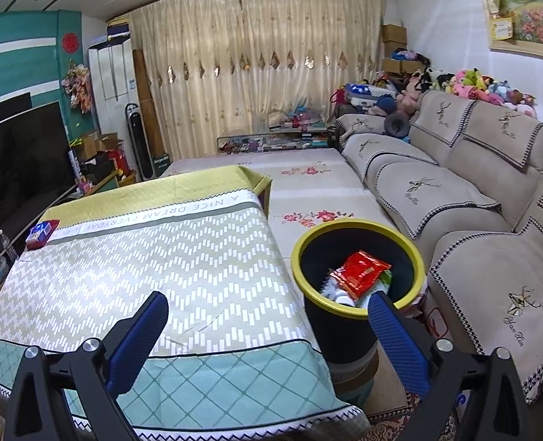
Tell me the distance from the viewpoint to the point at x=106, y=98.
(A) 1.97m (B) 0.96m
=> A
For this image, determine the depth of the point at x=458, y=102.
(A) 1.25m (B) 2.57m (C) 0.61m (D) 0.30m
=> A
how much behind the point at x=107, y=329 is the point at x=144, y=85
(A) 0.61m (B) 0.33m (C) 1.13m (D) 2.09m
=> D
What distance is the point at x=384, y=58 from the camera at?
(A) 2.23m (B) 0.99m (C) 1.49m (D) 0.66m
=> A
